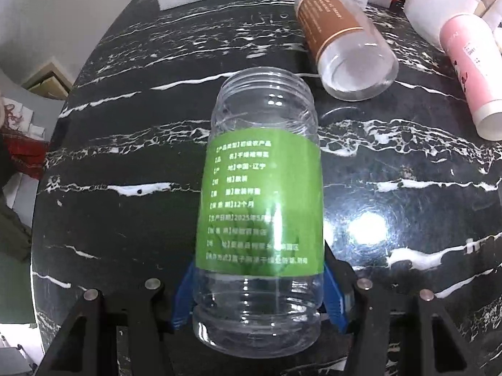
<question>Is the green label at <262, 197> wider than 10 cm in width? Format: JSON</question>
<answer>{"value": false}</answer>
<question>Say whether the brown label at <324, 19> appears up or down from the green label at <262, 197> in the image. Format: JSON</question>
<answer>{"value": "up"}</answer>
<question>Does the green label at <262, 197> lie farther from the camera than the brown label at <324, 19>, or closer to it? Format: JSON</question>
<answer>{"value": "closer"}</answer>
